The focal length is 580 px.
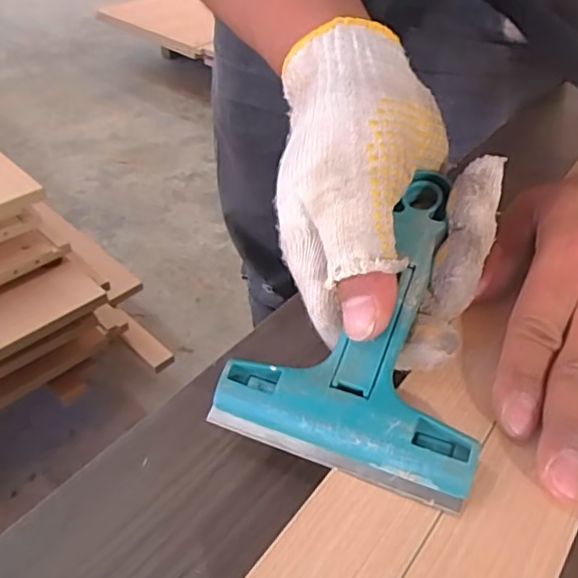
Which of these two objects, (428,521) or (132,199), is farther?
(132,199)

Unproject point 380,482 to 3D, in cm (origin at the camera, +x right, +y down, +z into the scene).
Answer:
(3.4, 7.1, 21.2)

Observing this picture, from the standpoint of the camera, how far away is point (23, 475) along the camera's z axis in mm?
919

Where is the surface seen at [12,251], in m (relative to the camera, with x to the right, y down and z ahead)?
(-0.380, -0.052, 0.794)

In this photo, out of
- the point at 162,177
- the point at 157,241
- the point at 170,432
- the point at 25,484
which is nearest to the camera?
the point at 170,432

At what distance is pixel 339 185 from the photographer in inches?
8.89

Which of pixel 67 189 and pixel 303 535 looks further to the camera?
pixel 67 189

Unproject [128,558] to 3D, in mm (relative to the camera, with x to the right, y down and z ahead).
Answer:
(-58, 98, 210)

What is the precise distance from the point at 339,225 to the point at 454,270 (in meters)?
0.05

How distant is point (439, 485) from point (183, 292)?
1108mm

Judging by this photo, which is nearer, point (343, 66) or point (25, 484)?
point (343, 66)

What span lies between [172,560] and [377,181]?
161mm

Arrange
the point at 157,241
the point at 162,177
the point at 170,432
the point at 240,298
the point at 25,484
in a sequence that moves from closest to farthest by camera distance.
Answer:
the point at 170,432
the point at 25,484
the point at 240,298
the point at 157,241
the point at 162,177

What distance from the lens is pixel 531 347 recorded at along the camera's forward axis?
0.24m

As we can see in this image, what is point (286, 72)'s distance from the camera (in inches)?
10.74

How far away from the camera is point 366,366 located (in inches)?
9.08

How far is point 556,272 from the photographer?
247 millimetres

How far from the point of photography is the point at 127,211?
58.81 inches

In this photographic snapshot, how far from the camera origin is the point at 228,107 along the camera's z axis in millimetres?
618

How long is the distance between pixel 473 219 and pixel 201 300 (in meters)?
1.05

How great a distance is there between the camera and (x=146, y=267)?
1327 mm

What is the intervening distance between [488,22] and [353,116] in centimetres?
30.0

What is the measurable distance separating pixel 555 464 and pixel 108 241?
132.8cm
